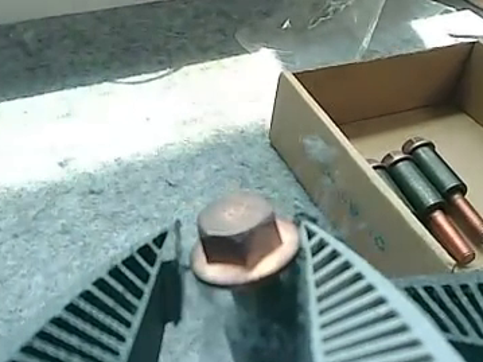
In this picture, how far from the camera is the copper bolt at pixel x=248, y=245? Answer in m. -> 0.106 m
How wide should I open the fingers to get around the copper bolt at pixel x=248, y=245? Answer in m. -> 0.018 m
